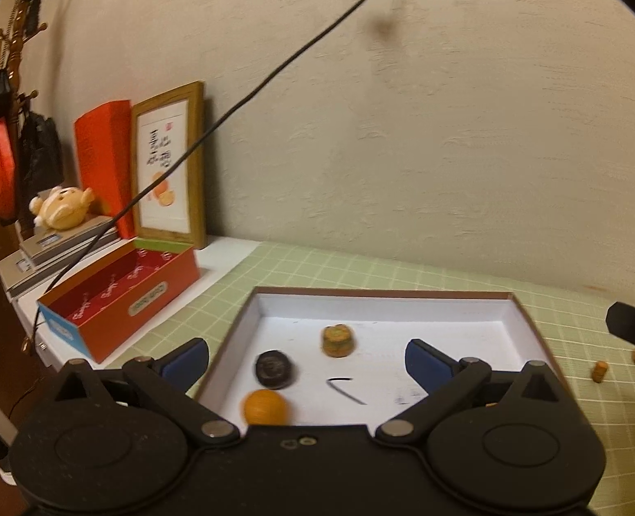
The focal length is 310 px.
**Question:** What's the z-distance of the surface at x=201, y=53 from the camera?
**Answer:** 504mm

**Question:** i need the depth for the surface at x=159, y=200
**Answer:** 621mm

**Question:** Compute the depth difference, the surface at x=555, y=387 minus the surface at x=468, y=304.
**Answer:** -273mm

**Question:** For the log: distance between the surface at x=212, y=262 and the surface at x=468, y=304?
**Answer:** 435mm

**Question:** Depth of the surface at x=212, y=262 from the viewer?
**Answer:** 542mm

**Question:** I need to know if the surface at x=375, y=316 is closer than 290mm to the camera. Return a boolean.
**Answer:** false

